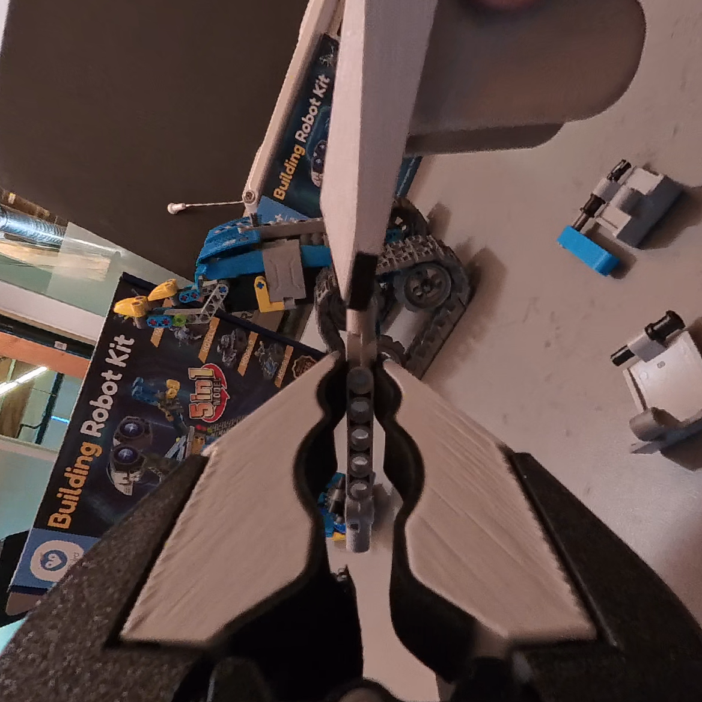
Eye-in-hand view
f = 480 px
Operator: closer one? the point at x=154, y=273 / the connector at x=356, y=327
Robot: connector at x=356, y=327
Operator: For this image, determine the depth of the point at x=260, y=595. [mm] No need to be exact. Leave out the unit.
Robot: 65
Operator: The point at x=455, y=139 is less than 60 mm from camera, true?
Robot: no
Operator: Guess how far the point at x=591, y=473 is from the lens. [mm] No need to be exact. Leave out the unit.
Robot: 166
